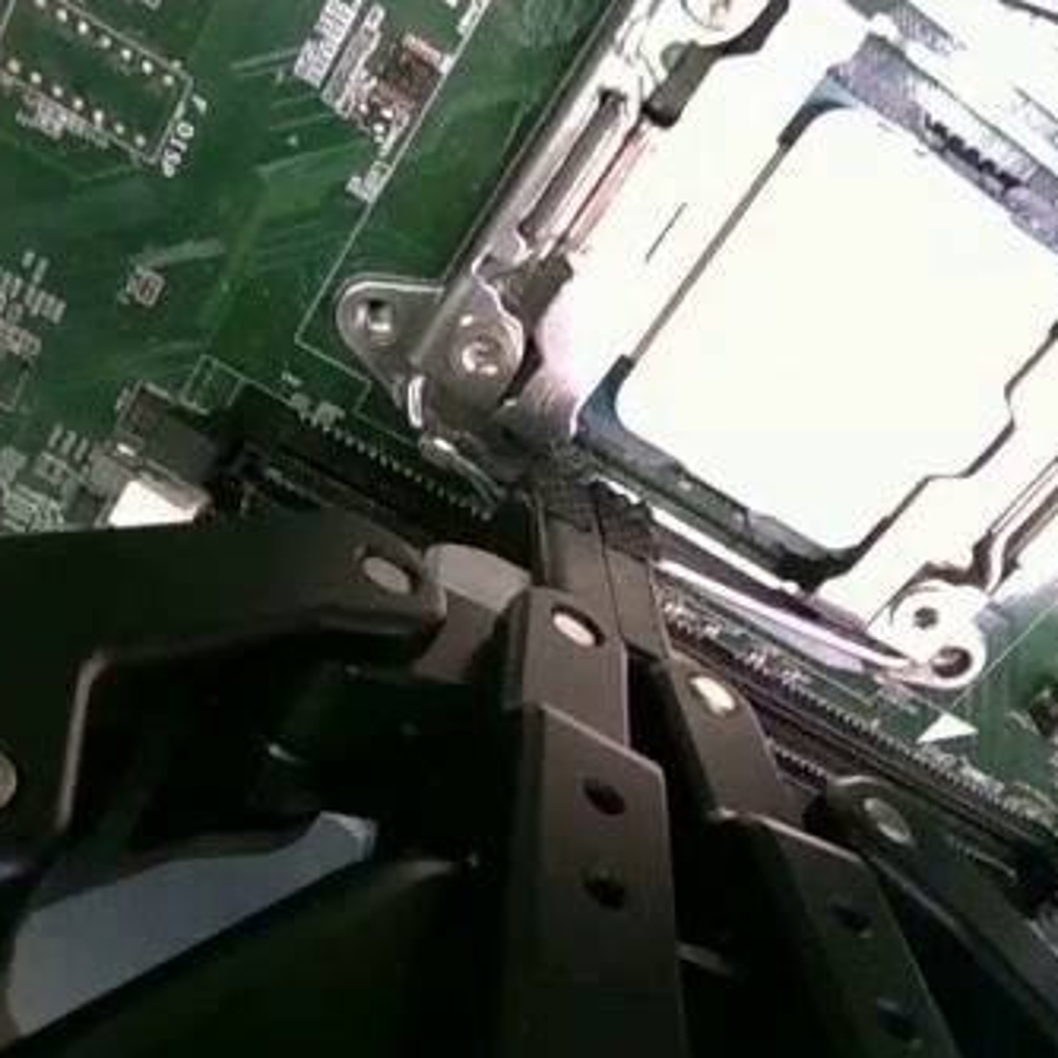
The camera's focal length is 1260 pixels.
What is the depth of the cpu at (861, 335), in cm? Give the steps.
Physical span ≈ 4.4 cm
Edge pixels: (741, 499), (974, 183)
Span in the image = √((974 − 741)² + (499 − 183)²) = 393 px
Depth = focal length × physical span / span in the image = 1260 × 4.4 / 393 = 14.1 cm
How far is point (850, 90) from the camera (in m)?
0.133
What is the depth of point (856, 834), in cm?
11.3
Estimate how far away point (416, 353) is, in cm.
15.0
